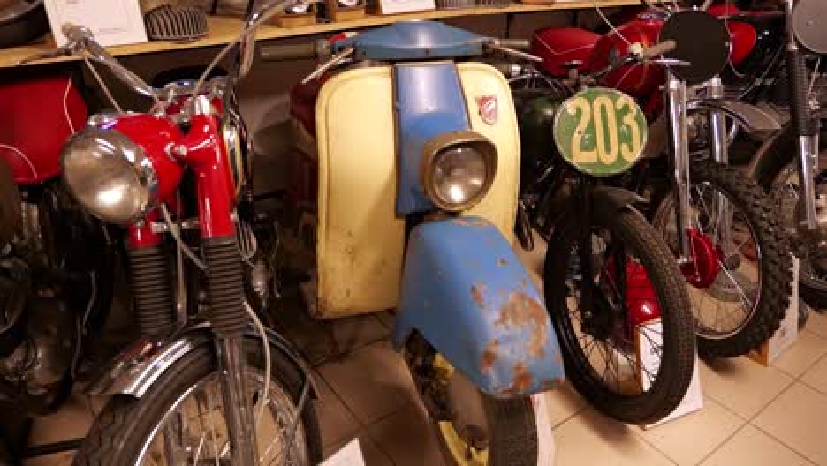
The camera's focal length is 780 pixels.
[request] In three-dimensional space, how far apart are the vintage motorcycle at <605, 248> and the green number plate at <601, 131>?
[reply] 1.1 feet
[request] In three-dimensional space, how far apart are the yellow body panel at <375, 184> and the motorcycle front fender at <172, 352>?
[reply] 2.1 feet
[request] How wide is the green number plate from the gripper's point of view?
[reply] 0.7 feet
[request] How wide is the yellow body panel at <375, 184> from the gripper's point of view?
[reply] 1.7 feet
